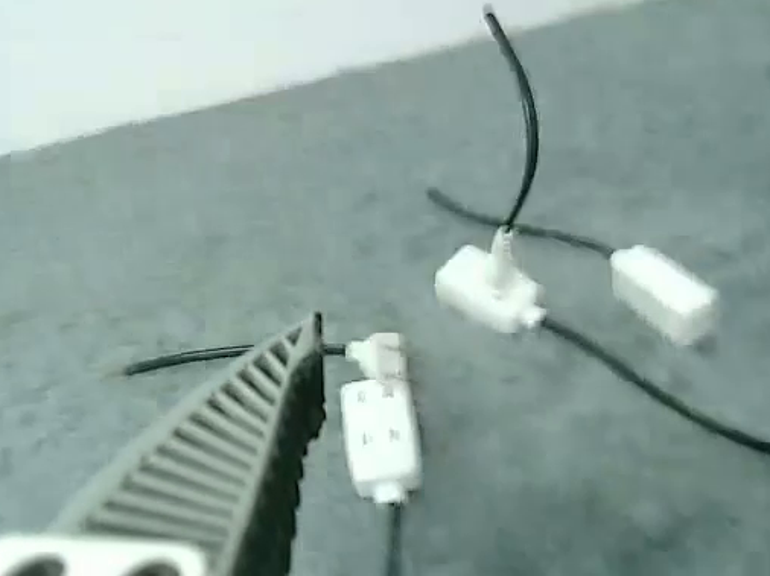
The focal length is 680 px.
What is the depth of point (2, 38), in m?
0.501
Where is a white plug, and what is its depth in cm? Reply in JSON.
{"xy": [652, 283], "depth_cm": 34.3}
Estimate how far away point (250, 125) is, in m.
0.545
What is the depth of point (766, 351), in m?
0.338
